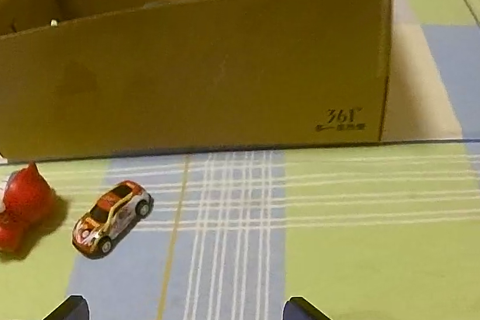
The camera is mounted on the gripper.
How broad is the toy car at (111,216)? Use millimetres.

roughly 31 mm

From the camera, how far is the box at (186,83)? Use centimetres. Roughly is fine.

Somewhere near 29 cm.

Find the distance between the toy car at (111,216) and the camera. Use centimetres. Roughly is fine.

30 cm, roughly.

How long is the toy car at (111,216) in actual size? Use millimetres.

It comes to about 65 mm.

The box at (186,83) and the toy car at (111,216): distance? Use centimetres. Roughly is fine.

My estimate is 11 cm.

